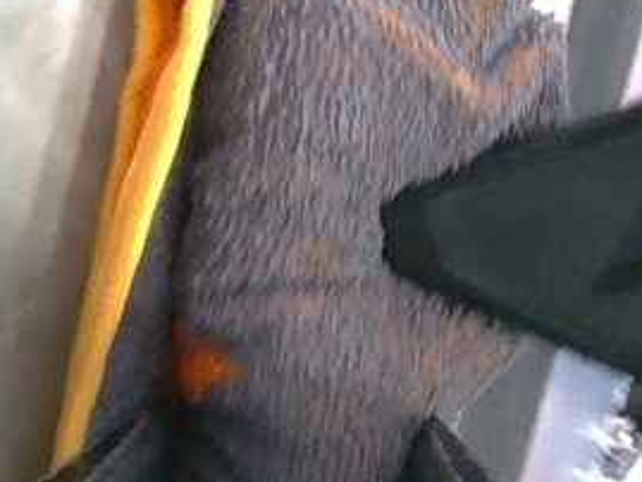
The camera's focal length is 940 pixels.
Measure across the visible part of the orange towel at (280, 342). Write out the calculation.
Real size ≈ 6.1 cm
Edges: (87, 309), (487, 378)
Apparent size = √((487 - 87)² + (378 - 309)²) = 406 px
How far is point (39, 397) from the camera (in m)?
0.128
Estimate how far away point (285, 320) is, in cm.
12.7
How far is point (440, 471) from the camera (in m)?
0.118
